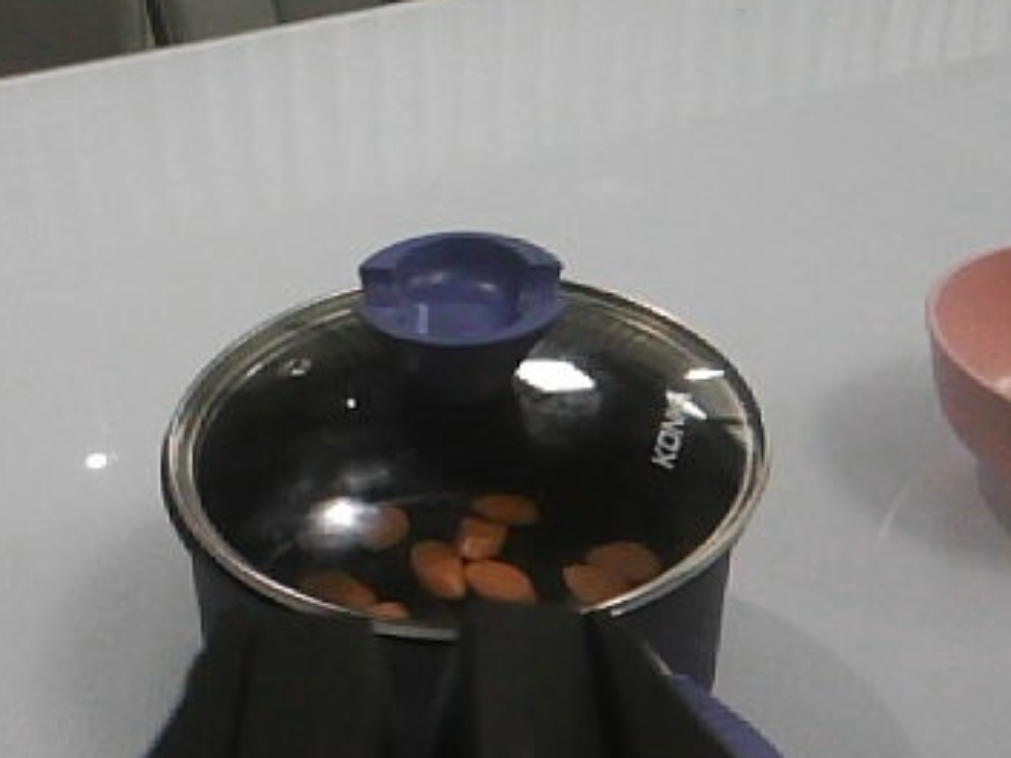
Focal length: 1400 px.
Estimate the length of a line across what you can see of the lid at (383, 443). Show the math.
True span ~ 17.1 cm
Edges: (164, 475), (749, 391)
Apparent span = sqrt((749 - 164)**2 + (475 - 391)**2) = 591 px
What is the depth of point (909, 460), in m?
0.526
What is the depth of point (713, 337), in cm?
60.5
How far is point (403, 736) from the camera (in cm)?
35.6
